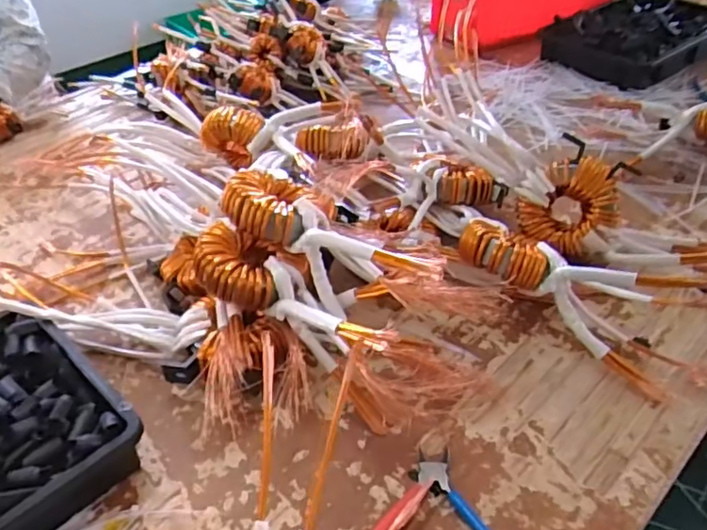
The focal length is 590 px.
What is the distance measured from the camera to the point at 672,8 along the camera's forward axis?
1.207 meters

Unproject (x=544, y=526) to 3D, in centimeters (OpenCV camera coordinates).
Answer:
(15.6, 21.3, 47.9)

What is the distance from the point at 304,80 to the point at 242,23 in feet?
0.588

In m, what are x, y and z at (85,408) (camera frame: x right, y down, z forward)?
(-0.241, 0.128, 0.534)

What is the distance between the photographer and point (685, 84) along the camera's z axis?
3.429 feet

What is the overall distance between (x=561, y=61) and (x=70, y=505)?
107.3cm

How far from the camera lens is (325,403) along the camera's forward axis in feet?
1.945

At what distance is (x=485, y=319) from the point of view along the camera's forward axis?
0.652 meters

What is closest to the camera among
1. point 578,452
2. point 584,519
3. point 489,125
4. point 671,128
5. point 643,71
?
point 584,519

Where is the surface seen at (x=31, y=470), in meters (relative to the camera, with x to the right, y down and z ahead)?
(-0.259, 0.165, 0.481)

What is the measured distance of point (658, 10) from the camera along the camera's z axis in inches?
46.55

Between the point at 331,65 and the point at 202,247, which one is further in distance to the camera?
the point at 331,65

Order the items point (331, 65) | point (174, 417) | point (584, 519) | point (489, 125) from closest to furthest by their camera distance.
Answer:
point (584, 519)
point (174, 417)
point (489, 125)
point (331, 65)

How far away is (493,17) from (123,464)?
3.472ft

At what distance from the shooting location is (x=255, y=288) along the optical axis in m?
0.566

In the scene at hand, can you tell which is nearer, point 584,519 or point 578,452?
point 584,519

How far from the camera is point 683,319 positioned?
0.630 m

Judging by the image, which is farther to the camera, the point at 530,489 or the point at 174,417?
the point at 174,417

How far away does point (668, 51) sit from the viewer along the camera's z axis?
1.023 m

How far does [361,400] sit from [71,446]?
0.254m

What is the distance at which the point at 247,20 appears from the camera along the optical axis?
110.8 centimetres

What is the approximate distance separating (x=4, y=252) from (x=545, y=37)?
3.314 ft

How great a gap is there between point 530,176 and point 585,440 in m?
0.309
